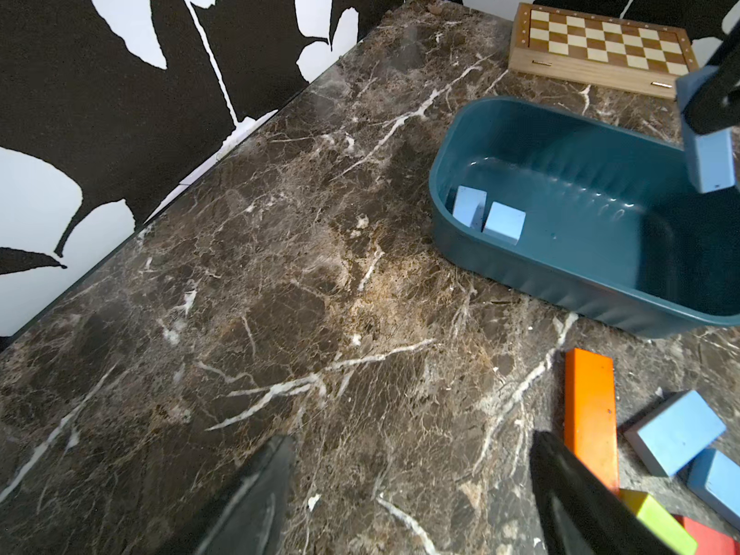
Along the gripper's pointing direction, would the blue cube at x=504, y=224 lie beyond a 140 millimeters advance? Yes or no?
yes
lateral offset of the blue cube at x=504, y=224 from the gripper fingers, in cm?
right 8.5 centimeters
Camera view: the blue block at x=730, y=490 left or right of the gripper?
right
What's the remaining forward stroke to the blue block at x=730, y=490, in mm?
56 millimeters
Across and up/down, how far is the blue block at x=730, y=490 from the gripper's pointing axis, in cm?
right 20.9 centimeters and down 12.2 centimeters
